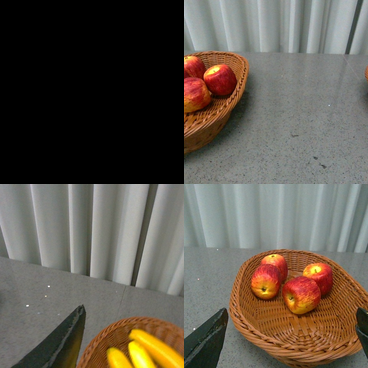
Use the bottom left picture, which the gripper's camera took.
[request] Which way should the end effector shift to line up with the bananas near (157, 347), left or right?
[reply] right
[request] Using the camera on my hand, how far up or down is the bananas near (157, 347) from where I point, in cm? Spell it out.
[reply] twenty-three centimetres down
[request] The bananas near (157, 347): how far in front of the fingers, along the direction the hand points, in cm? Spell it out.
[reply] fourteen centimetres
